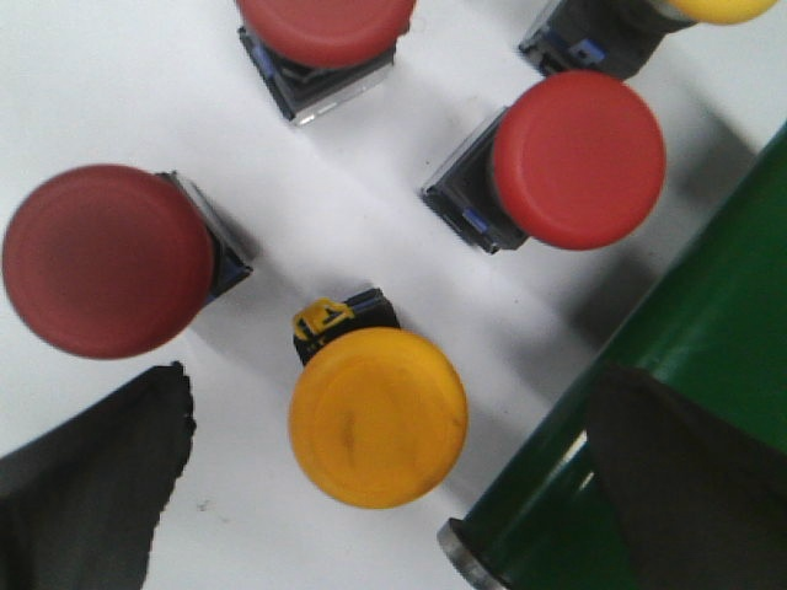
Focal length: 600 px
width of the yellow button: 0.04 metres.
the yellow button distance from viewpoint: 0.13 metres.
